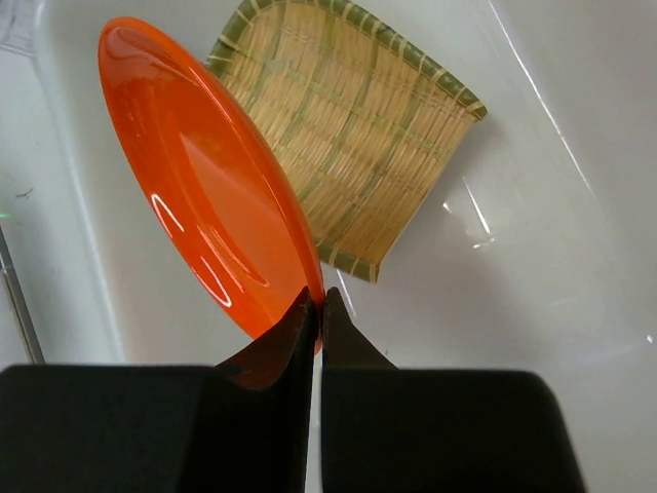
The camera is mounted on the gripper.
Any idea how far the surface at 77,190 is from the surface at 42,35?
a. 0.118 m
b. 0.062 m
a
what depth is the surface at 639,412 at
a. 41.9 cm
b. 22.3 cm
b
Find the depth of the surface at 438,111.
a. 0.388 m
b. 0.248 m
b
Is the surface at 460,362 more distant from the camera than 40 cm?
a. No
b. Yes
a
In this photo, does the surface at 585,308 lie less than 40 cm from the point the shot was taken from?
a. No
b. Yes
b
